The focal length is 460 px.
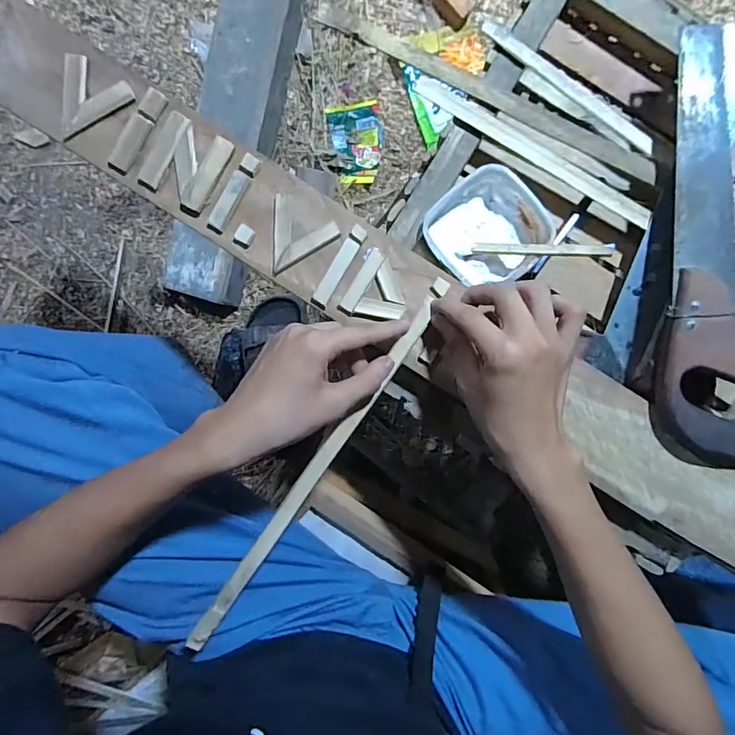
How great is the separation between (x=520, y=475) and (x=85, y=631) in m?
0.877

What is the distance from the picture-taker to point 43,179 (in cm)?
79.2

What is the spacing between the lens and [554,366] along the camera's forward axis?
1.063 ft

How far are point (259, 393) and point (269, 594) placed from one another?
266mm

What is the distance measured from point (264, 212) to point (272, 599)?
0.378 metres

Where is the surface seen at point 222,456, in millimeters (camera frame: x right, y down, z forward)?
(-100, 61, 317)

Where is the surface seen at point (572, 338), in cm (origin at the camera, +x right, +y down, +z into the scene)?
(14.9, -2.1, 33.2)

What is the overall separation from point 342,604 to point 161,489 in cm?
24.8

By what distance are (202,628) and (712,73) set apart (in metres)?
0.604

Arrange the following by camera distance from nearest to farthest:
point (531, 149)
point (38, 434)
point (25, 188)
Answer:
point (38, 434) < point (531, 149) < point (25, 188)

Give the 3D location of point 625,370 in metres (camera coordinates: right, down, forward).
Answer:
(0.240, 0.003, 0.425)

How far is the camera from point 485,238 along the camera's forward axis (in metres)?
0.428

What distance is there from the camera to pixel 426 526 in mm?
792

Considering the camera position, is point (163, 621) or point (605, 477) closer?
point (605, 477)

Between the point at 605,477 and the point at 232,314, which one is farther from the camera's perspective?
the point at 232,314

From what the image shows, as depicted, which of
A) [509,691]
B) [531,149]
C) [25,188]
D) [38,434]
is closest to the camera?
[38,434]

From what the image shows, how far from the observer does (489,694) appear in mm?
461

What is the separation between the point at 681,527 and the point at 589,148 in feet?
1.117

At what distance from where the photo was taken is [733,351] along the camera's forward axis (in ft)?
1.212

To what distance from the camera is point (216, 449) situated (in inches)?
12.46

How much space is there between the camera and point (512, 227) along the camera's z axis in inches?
16.79

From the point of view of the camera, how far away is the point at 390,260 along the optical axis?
387 mm
